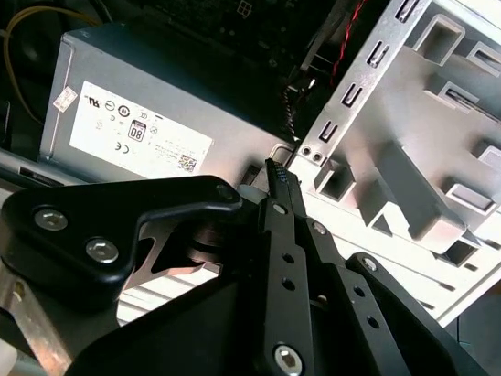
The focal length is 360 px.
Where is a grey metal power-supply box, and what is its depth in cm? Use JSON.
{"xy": [164, 109], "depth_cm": 20.5}
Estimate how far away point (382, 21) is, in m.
0.163
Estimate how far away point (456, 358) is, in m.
0.088
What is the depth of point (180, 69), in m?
0.227
